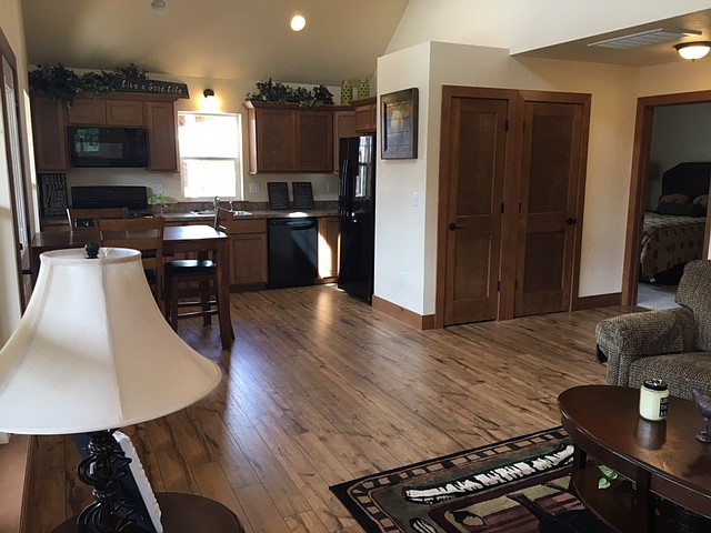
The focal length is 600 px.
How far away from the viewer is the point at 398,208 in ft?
17.5

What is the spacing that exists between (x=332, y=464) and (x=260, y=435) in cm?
49

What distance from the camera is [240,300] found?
6195 millimetres

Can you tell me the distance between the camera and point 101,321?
3.51 ft

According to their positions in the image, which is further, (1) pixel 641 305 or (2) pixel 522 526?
(1) pixel 641 305

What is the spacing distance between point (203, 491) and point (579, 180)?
442cm

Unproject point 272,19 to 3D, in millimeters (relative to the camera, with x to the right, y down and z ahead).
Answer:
(-859, -2566, 6203)

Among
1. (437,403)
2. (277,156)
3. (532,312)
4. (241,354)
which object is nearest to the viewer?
(437,403)

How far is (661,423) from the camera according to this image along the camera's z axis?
2209 millimetres

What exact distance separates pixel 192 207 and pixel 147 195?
0.51 metres

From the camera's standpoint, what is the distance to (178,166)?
6.51 meters

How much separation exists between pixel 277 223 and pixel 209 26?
6.96 feet

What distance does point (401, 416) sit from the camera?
338 centimetres

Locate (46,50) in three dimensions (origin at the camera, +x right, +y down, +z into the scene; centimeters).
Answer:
(-303, -211, 584)

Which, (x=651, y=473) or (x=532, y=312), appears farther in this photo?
(x=532, y=312)

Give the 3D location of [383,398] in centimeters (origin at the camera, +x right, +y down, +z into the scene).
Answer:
(17, 81, 365)

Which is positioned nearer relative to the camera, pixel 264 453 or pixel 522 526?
pixel 522 526

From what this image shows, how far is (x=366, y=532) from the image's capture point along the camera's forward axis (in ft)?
7.56

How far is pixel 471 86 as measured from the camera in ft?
16.2

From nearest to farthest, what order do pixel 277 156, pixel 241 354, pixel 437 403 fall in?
pixel 437 403 → pixel 241 354 → pixel 277 156

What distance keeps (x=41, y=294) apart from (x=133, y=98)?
218 inches

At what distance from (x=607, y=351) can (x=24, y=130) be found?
4.51m

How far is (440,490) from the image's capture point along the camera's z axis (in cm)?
259
